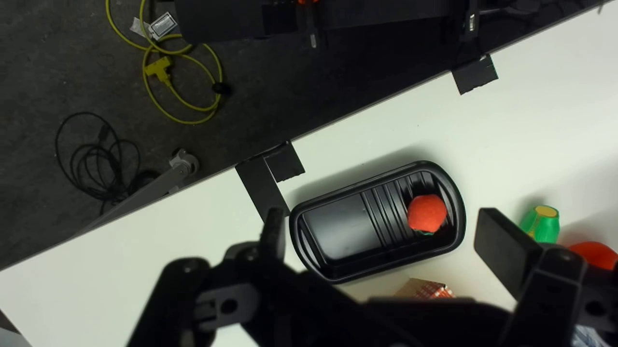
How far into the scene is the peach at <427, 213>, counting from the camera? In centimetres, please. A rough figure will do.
49 cm or so.
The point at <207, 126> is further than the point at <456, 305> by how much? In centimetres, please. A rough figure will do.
The point at <207, 126> is farther by 135 cm.
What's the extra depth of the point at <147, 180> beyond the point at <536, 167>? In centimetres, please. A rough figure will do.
By about 108 cm.
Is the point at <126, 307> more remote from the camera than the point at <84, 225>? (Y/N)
N.
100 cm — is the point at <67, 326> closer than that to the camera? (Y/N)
Y.
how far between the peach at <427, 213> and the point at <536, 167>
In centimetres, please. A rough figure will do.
About 17 cm apart.
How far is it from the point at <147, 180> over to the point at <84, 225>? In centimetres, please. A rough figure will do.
I get 44 cm.
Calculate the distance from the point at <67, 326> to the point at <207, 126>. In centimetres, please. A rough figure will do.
Looks like 87 cm.
